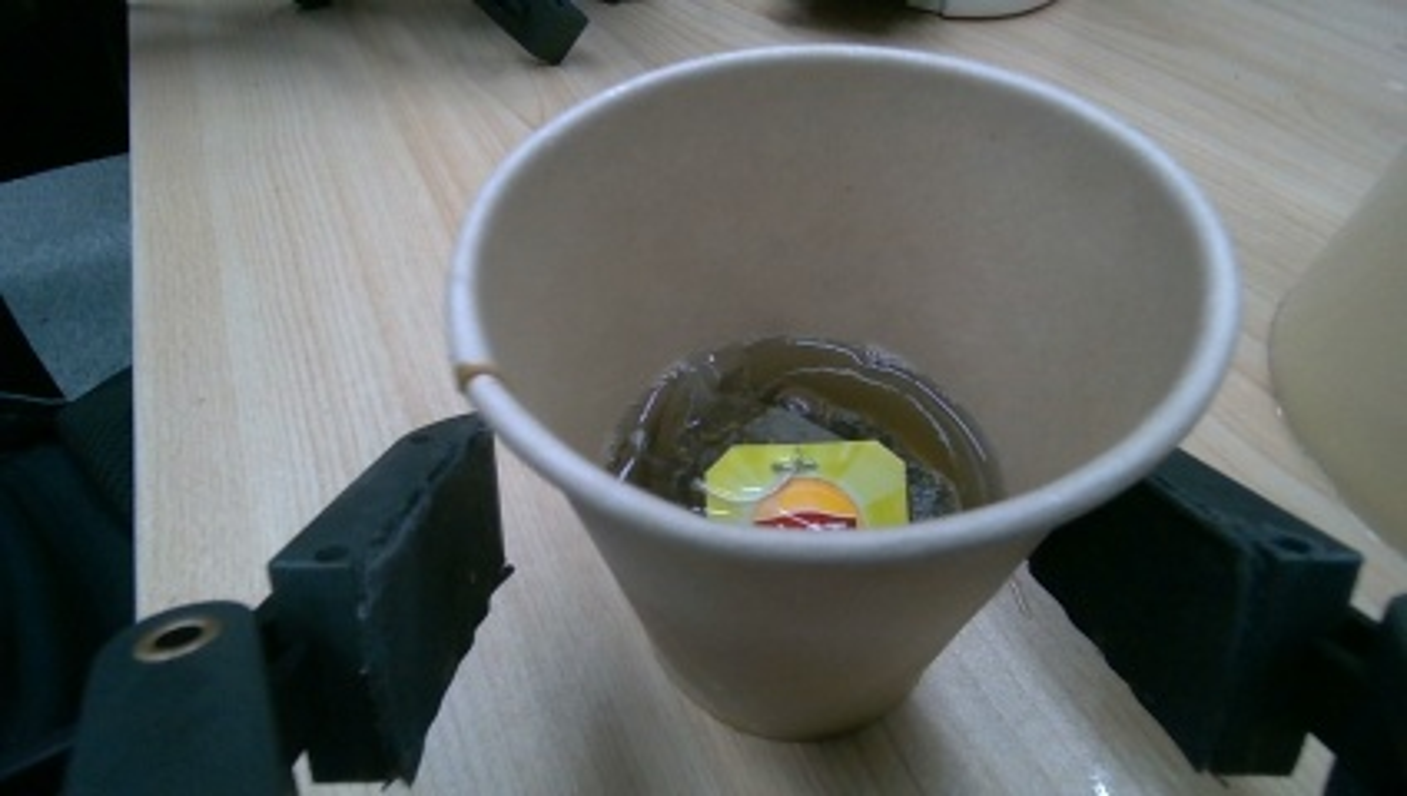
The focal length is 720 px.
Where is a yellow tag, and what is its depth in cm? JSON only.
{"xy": [817, 485], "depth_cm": 9.0}
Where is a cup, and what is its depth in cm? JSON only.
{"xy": [861, 194], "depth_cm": 10.2}
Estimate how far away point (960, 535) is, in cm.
4.3
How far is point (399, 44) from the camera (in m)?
0.287
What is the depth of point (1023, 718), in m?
0.117
